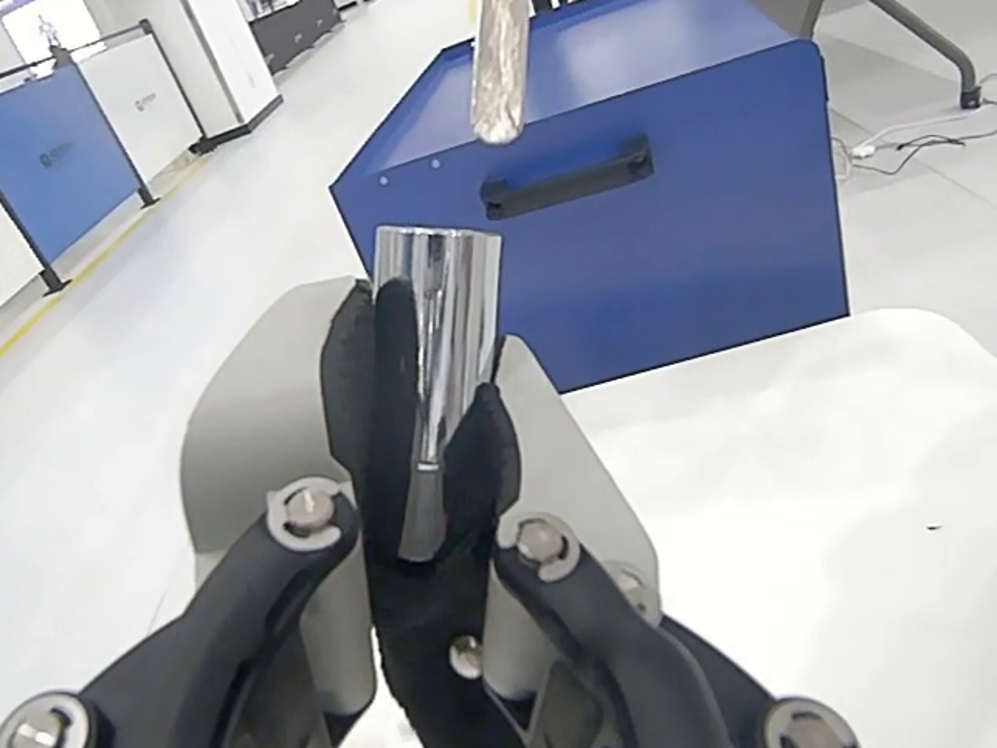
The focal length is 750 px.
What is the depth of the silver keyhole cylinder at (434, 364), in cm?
11.2
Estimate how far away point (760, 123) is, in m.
0.57
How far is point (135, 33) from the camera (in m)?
5.83
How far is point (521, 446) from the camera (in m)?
0.10
